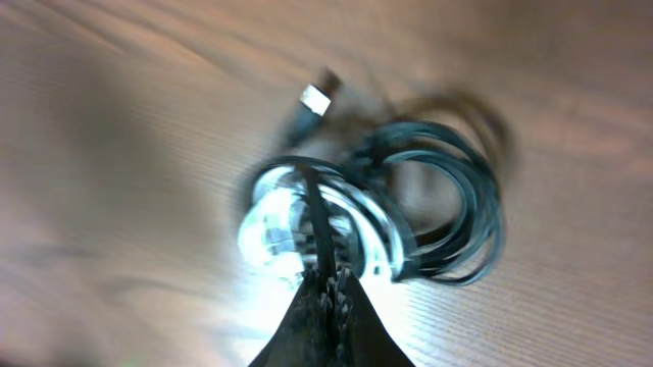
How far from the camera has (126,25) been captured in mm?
232

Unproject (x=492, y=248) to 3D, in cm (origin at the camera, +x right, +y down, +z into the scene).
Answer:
(10.4, 4.1, 20.3)

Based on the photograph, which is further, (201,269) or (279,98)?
(201,269)

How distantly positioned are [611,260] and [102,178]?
1.186 feet

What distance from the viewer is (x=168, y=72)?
23.2 centimetres

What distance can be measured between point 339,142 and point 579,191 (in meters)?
0.139

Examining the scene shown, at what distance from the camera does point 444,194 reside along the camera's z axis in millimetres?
203

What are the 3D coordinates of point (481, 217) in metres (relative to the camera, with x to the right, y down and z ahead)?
(0.095, 0.021, 0.198)

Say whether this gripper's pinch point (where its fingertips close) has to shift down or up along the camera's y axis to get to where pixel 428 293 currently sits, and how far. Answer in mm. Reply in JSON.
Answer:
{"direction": "down", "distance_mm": 40}

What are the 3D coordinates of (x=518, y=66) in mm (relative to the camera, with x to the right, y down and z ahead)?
(105, -62, 176)

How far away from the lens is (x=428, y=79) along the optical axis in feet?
0.622

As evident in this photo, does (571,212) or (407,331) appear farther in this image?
(407,331)

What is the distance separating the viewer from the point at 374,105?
0.659 feet

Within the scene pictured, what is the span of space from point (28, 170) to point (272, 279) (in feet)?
0.802

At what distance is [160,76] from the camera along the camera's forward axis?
235mm

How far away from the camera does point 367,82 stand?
199 mm

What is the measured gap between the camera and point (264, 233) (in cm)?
20.8

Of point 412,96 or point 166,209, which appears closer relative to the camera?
point 412,96

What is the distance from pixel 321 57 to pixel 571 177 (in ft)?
0.521

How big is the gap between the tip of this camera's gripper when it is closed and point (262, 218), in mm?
119

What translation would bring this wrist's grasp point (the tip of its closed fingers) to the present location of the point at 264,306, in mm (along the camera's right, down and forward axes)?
(-46, 63, 166)

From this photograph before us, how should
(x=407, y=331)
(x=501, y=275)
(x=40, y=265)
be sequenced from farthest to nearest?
(x=40, y=265)
(x=407, y=331)
(x=501, y=275)

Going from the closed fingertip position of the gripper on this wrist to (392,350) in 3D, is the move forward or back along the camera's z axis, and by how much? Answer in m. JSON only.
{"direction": "back", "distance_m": 0.035}

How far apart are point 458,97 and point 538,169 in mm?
61

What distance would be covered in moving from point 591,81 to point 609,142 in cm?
3.4

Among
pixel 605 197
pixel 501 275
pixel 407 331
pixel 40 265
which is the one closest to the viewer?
pixel 605 197

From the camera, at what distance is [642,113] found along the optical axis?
6.58 inches
